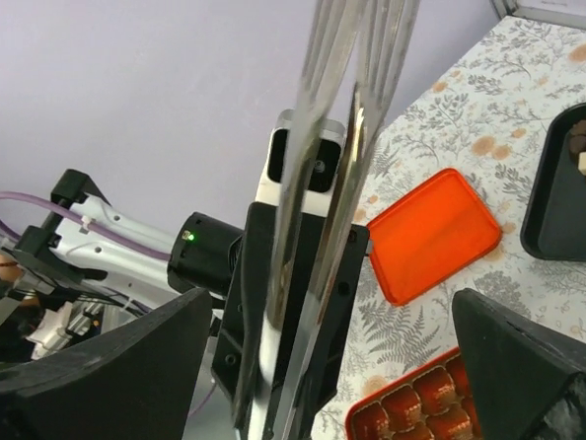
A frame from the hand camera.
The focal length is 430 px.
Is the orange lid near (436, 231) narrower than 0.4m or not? yes
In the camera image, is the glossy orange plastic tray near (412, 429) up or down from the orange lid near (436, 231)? down
